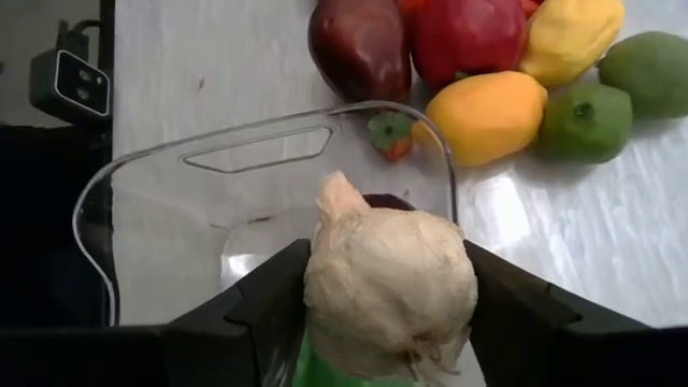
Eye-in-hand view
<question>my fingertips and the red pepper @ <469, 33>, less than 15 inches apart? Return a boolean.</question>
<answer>true</answer>
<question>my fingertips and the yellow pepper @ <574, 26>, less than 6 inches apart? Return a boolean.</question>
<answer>false</answer>
